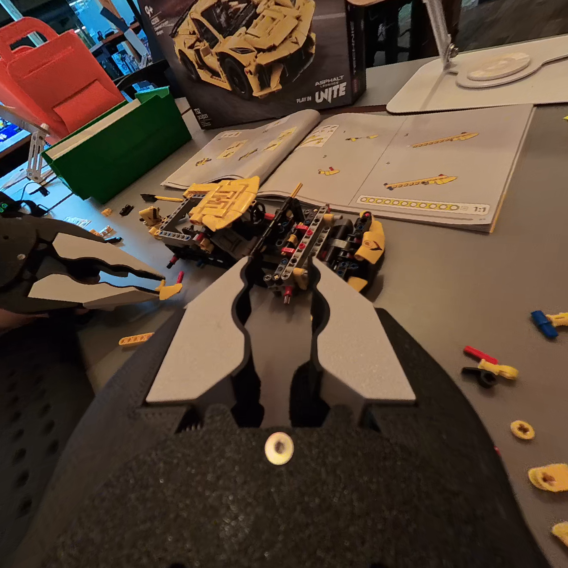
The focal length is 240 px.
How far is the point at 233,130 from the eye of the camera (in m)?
0.513

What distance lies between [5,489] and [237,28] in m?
0.614

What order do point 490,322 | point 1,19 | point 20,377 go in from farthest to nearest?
1. point 1,19
2. point 20,377
3. point 490,322

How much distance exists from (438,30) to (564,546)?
18.99 inches

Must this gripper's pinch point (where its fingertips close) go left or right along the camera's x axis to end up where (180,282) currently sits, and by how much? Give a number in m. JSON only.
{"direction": "left", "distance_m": 0.116}

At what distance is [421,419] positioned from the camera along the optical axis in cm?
5.8

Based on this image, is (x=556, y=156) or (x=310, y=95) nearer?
(x=556, y=156)

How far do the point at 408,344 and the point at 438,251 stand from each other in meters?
0.147

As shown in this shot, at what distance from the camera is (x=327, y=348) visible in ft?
0.251

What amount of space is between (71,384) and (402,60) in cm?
272.0

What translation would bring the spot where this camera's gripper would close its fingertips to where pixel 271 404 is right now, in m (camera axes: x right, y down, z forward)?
(-0.008, 0.098, 0.012)

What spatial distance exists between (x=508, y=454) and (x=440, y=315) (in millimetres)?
77

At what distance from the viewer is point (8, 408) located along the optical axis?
21.4cm

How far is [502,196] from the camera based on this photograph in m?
0.200

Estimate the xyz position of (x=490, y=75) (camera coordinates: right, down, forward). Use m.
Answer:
(0.254, -0.257, 0.293)

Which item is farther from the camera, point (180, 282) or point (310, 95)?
point (310, 95)

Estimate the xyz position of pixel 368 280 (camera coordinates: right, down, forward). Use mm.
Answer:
(68, -3, 191)

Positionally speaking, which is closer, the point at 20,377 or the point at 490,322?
the point at 490,322

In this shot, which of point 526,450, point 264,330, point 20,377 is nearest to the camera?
point 526,450

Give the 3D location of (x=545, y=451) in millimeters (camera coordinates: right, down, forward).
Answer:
(123, 79, 112)

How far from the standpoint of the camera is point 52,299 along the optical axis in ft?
0.695

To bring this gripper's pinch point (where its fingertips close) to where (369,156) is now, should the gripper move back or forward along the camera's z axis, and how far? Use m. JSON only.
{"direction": "forward", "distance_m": 0.140}

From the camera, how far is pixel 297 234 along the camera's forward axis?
0.732ft

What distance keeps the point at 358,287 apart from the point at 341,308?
0.091 metres

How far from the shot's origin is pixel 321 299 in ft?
0.328

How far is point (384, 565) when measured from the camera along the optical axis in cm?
3.6

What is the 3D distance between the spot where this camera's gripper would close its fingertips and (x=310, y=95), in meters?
0.408
